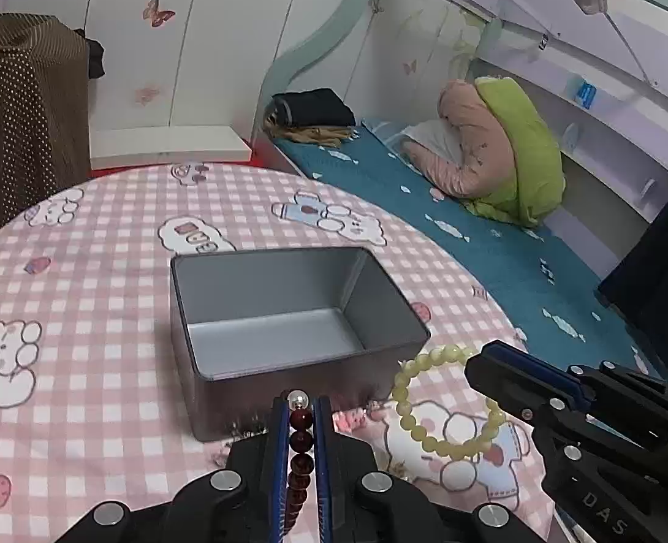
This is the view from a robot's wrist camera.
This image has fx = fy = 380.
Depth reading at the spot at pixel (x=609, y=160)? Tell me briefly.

1.289 m from the camera.

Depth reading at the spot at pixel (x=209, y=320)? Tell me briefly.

0.266 m from the camera.

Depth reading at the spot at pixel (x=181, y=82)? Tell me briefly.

1.323 m from the camera.

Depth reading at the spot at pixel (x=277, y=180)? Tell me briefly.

0.489 m from the camera.

